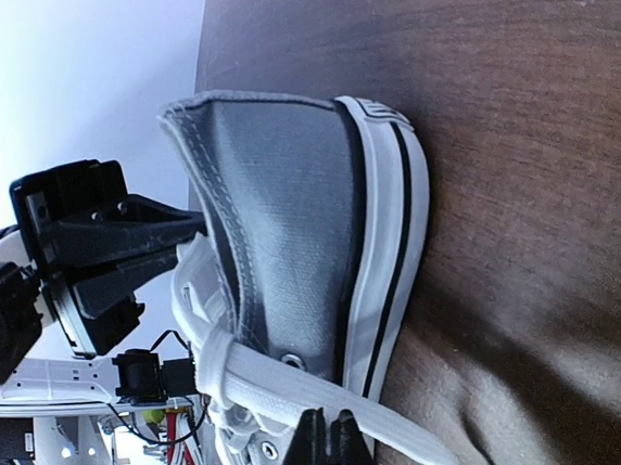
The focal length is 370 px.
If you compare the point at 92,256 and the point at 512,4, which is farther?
the point at 92,256

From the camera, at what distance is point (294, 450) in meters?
0.071

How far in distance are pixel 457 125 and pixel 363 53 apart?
0.062m

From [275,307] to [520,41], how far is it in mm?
101

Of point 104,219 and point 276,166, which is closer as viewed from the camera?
point 276,166

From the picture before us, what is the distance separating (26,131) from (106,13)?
0.799ft

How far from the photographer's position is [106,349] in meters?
0.166

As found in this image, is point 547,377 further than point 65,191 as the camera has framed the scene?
No

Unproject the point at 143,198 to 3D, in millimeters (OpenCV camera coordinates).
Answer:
(-91, -18, 187)

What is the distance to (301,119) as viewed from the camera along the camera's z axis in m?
0.100

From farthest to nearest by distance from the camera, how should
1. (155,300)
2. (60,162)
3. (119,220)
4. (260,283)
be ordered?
1. (155,300)
2. (60,162)
3. (119,220)
4. (260,283)

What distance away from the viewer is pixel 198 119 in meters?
0.095

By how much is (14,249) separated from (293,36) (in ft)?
0.676

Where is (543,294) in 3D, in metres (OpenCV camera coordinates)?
(0.057, 0.015, 0.076)

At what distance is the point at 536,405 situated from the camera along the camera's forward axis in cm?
7.6

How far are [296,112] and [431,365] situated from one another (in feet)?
0.299

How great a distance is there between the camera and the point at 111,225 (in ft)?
0.481

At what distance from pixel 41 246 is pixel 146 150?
0.483 m

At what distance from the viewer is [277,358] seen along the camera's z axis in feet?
0.373

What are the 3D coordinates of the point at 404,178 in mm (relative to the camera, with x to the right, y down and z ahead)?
(27, -15, 102)

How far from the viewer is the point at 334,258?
0.329 ft

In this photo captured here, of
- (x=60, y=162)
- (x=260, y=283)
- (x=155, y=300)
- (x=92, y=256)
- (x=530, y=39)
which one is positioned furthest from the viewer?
(x=155, y=300)

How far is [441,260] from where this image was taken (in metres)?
0.109
